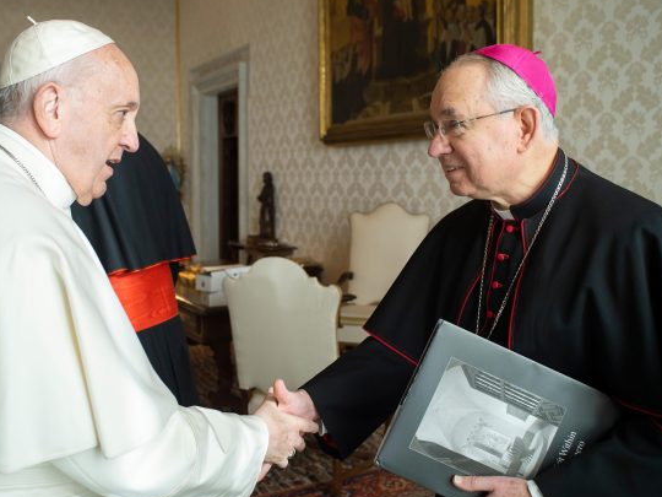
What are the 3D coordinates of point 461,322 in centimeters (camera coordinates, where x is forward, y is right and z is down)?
(175, 36, 21)

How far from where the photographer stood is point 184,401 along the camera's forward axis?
270cm

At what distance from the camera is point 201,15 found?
8609mm

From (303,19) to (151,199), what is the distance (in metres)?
4.31

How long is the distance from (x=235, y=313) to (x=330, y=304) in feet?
1.84

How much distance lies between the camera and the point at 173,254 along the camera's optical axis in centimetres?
269

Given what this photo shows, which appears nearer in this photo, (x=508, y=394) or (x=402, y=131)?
(x=508, y=394)

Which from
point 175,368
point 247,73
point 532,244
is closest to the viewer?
point 532,244

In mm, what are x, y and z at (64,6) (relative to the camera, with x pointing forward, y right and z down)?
(8574, -3812, -3454)

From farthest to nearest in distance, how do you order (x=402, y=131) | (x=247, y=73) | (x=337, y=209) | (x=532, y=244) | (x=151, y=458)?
(x=247, y=73) → (x=337, y=209) → (x=402, y=131) → (x=532, y=244) → (x=151, y=458)

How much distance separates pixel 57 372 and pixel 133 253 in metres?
1.33

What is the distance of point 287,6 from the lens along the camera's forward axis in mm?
6552

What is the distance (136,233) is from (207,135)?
266 inches

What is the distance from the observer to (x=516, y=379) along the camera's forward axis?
1331 mm

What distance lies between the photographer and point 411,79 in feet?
15.9

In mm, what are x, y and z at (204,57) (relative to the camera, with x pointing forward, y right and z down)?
(8605, -1798, -2709)

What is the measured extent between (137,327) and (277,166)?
4702 mm

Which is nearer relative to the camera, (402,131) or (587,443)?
(587,443)

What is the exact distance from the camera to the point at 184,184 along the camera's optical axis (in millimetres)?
9381

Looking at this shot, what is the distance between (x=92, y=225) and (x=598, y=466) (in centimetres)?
191

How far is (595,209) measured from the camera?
5.12 feet

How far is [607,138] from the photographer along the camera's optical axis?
3.71 m
